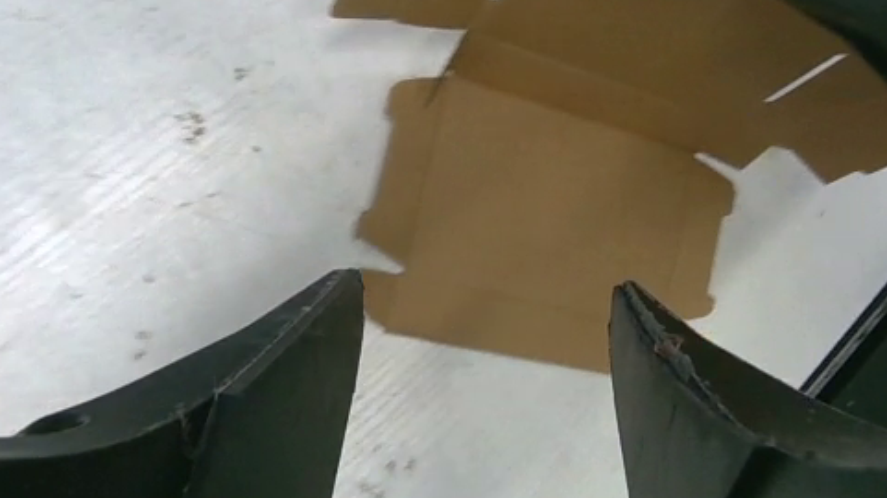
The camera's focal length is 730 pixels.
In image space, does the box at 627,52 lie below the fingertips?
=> no
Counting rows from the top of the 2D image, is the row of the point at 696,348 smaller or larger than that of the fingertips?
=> larger
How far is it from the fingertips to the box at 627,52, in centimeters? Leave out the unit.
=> 14.8
